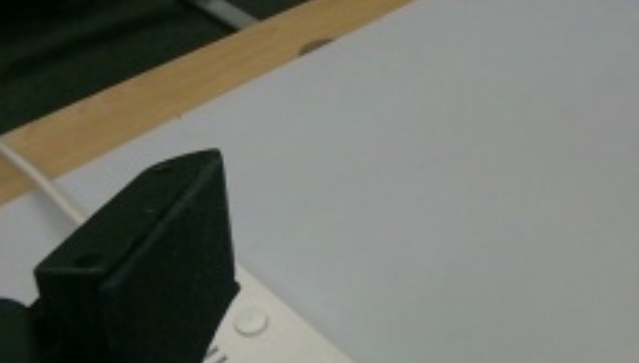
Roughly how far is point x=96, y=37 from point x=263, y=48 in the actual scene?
approximately 165.3 cm
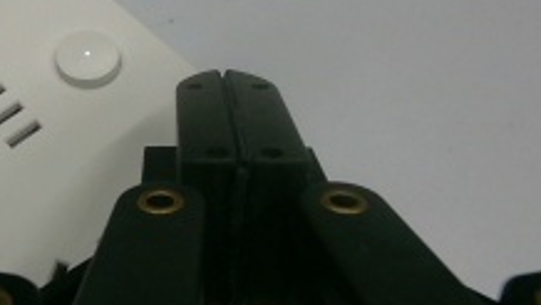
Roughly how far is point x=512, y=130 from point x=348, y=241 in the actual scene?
approximately 12.0 cm
